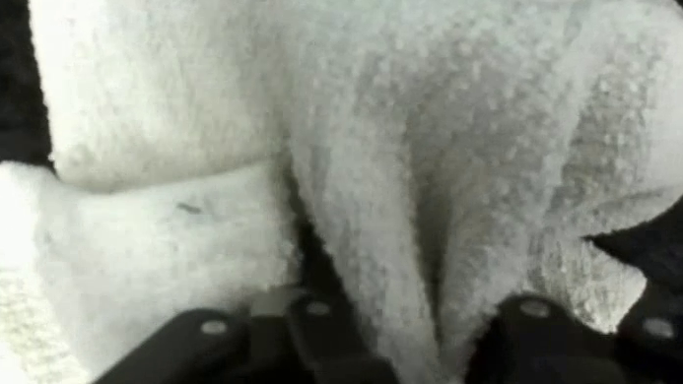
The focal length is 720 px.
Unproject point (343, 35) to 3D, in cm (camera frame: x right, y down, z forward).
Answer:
(0.0, -2.8, 13.2)

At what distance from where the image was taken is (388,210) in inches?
5.26

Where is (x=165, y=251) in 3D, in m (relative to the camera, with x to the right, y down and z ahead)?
(-0.037, 0.012, 0.147)

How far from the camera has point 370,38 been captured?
13.0cm

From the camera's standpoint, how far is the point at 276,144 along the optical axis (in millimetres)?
150

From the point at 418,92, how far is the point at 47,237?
89mm

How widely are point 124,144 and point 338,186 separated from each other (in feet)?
0.177

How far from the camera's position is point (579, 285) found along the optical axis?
0.177 m

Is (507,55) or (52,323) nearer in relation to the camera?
(507,55)

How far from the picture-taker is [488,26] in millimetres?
129

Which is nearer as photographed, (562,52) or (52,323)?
(562,52)

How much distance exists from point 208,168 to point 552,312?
0.075 metres

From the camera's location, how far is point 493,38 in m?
0.128

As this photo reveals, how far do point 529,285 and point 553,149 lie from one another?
0.115ft

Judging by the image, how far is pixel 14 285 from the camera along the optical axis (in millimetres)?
162

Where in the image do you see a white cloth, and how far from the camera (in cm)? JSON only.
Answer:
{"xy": [233, 36], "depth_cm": 14.3}

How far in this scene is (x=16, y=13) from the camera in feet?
0.551
